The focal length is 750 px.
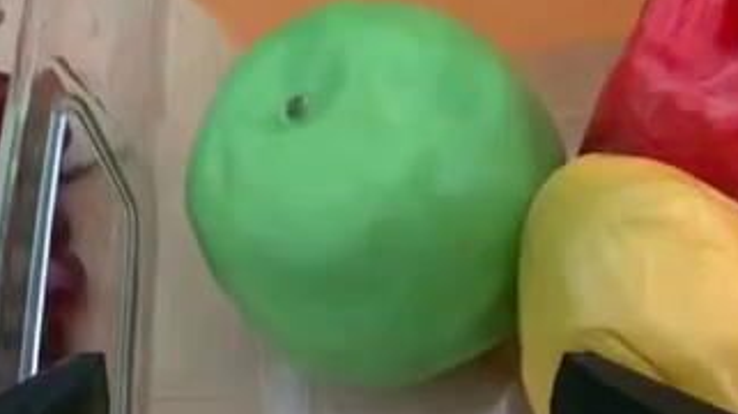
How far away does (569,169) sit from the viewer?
0.135 metres

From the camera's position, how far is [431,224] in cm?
13.8

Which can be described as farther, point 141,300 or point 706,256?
point 141,300

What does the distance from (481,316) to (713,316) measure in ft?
0.145

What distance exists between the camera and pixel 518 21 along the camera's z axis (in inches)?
8.27

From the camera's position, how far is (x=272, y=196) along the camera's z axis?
14.0 centimetres

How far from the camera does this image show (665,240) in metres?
0.122

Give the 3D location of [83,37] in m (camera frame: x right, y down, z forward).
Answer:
(-0.103, -0.061, 0.262)

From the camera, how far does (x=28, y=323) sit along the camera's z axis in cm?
17.2

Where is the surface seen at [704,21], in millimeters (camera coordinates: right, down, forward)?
(56, -31, 138)

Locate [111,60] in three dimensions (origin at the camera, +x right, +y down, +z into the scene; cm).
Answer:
(-9.0, -5.1, 25.5)

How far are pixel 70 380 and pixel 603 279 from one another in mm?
81

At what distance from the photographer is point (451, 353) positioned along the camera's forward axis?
155 mm

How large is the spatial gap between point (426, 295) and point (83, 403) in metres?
0.071

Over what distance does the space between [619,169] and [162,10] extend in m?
0.184

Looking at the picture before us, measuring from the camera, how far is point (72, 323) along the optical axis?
21.5cm

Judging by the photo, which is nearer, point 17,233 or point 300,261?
point 300,261

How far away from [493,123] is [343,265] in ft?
0.124

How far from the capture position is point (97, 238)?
0.226 m
